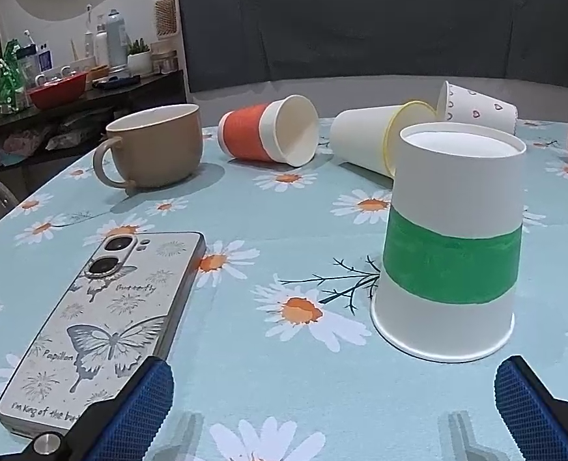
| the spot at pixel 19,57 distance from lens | 98.1 cm |
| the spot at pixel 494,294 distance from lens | 15.0 cm |
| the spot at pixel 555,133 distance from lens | 49.5 cm |
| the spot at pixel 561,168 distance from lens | 36.1 cm |
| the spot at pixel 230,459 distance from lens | 13.2 cm |
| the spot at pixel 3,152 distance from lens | 95.1 cm |
